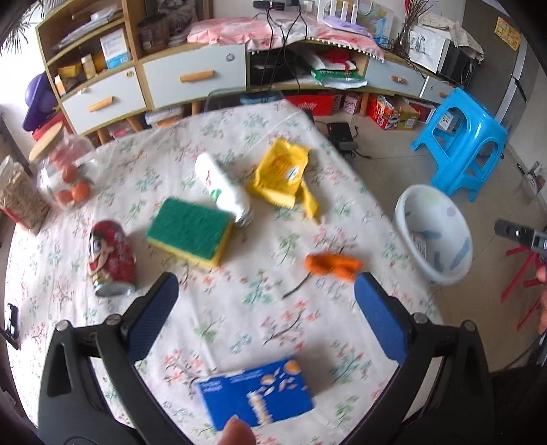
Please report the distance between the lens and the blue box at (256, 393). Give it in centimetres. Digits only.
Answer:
13.1
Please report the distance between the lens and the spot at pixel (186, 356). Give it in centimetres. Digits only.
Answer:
16.7
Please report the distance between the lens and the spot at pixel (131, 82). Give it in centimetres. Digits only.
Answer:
53.0
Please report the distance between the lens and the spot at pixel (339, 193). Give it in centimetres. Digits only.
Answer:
28.2
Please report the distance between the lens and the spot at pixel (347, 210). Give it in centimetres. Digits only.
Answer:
26.7
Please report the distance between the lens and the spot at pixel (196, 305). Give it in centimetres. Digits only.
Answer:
19.9
